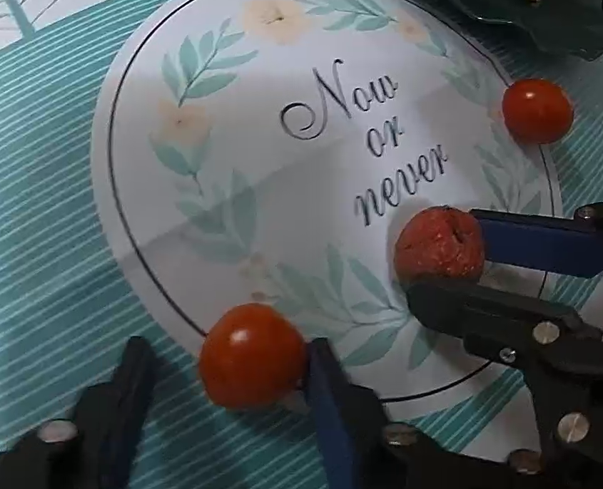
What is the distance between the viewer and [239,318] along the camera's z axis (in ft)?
0.36

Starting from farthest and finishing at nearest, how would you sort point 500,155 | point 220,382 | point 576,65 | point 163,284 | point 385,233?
1. point 576,65
2. point 500,155
3. point 385,233
4. point 163,284
5. point 220,382

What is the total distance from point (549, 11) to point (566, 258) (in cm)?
20.1

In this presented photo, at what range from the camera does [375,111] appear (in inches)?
6.61

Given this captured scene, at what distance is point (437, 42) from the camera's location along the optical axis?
19.3cm

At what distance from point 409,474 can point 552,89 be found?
0.568ft

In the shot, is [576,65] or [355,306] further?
[576,65]

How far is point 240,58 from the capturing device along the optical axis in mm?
161

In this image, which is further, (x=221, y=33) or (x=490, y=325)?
(x=221, y=33)

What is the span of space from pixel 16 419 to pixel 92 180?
0.08 m

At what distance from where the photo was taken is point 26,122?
0.13 metres

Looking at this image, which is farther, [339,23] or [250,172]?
[339,23]

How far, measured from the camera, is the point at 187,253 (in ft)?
0.44

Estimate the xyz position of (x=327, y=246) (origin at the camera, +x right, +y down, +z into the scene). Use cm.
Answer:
(0.9, 0.1, 14.5)

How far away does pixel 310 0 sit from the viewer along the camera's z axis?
0.18 metres

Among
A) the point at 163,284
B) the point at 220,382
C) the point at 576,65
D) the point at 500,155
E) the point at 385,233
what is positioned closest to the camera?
the point at 220,382

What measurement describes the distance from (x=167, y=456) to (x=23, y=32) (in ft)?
0.57

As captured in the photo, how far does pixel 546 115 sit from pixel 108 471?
0.20 meters

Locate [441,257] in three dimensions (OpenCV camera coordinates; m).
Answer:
(0.043, 0.004, 0.129)

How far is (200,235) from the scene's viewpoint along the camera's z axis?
13.6cm

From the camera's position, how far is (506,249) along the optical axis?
0.464ft

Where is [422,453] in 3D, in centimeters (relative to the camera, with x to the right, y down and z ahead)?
(2.5, 4.0, 7.6)

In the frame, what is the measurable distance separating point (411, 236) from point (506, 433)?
8.6cm
